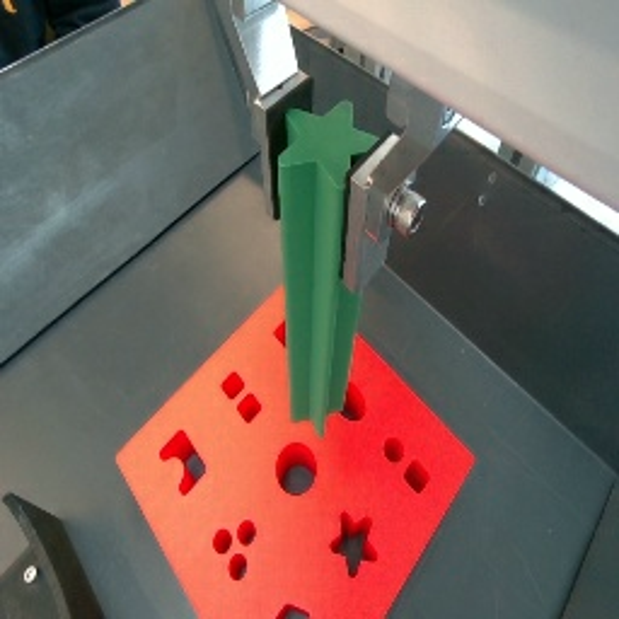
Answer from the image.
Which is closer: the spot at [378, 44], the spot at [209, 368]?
the spot at [378, 44]
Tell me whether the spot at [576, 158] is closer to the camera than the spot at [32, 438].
yes
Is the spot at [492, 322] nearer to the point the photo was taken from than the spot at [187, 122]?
yes
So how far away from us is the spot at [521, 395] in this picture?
approximately 409 mm
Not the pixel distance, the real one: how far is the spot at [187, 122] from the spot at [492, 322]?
approximately 440 mm
